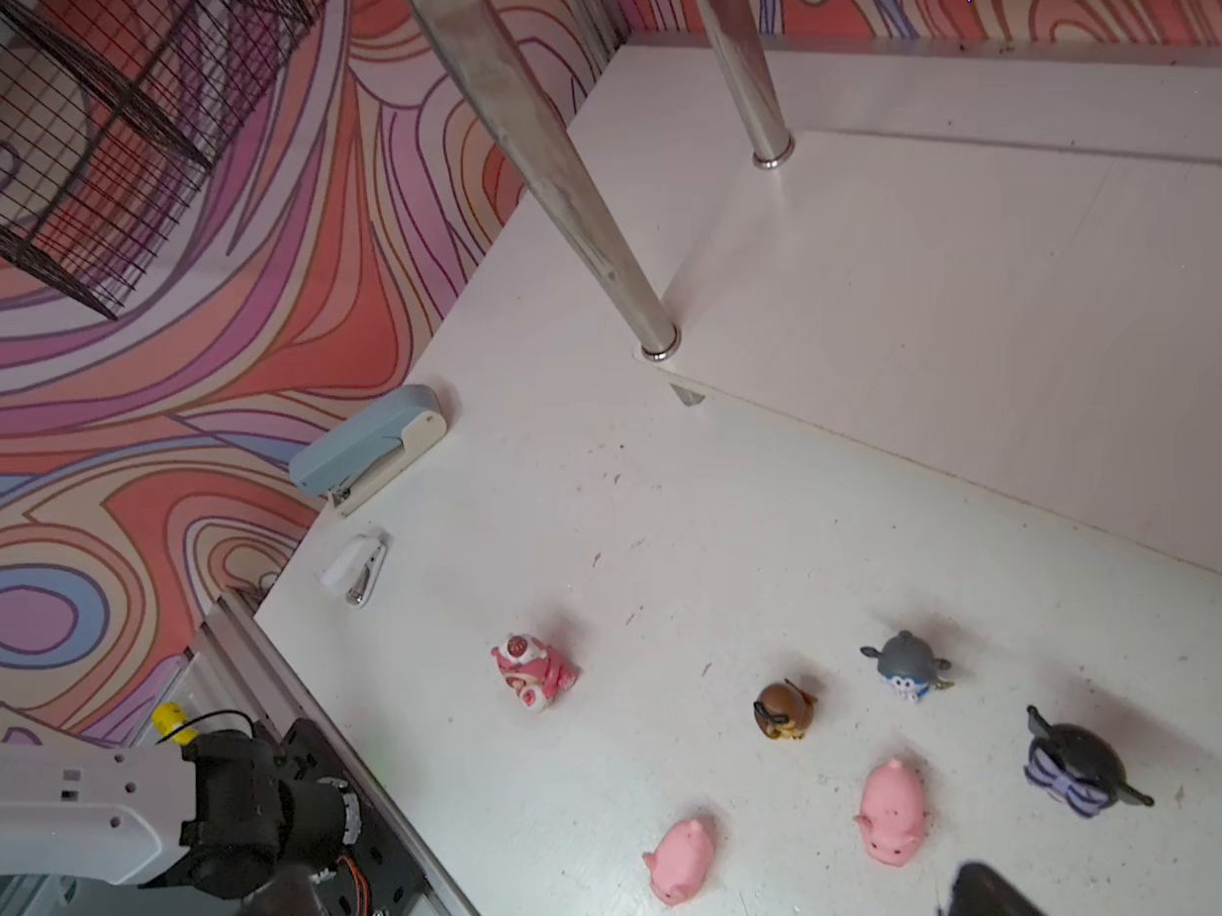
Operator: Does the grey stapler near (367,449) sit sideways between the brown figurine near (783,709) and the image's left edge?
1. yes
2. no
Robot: 1.
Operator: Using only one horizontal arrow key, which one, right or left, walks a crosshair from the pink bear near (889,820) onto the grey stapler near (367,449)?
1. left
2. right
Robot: 1.
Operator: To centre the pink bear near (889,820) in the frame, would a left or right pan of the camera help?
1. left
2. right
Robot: 2.
